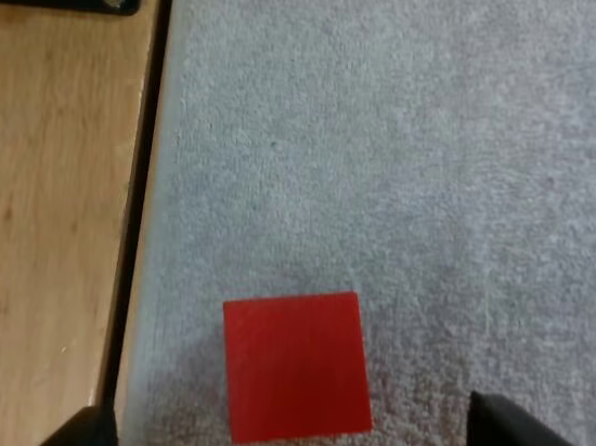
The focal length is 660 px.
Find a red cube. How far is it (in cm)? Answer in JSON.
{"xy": [298, 364], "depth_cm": 18.5}
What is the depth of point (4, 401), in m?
0.22
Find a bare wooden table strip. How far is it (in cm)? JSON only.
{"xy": [12, 207], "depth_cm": 23.5}
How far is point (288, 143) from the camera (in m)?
0.24
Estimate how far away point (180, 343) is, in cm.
22.6
